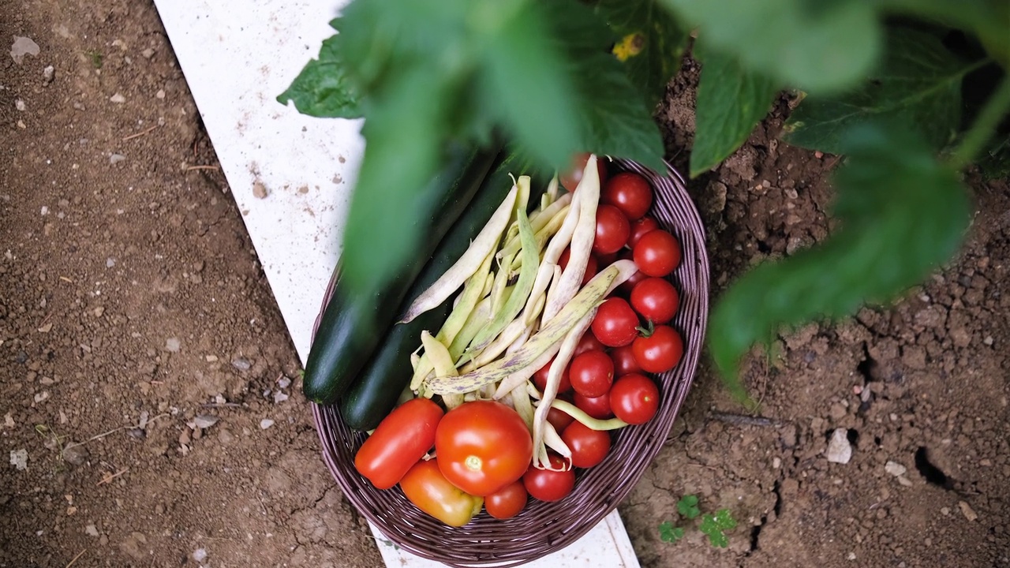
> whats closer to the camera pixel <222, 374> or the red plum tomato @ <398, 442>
I'd say the red plum tomato @ <398, 442>.
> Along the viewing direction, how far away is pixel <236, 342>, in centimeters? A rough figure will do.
68 cm, roughly.
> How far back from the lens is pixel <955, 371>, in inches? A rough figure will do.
I'd estimate 24 in.
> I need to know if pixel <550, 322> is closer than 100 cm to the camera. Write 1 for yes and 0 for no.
1
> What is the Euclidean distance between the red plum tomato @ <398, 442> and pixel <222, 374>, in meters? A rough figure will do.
Roughly 0.17 m in a straight line.
